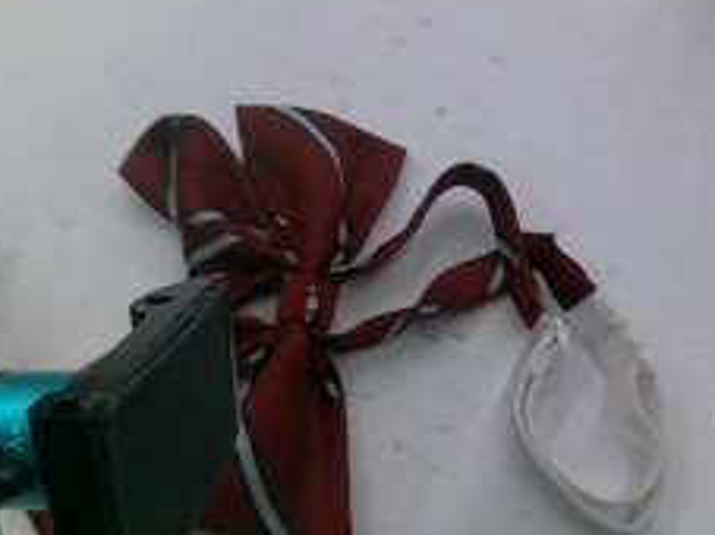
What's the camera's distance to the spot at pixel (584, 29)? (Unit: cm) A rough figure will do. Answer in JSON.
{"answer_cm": 25}

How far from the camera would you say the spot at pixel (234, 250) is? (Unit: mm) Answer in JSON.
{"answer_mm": 203}

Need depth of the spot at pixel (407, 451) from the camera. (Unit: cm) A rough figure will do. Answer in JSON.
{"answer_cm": 19}

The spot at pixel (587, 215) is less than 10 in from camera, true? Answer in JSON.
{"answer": true}

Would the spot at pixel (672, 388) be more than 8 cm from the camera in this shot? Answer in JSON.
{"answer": true}

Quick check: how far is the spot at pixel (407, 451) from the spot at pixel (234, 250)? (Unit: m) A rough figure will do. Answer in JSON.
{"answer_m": 0.08}

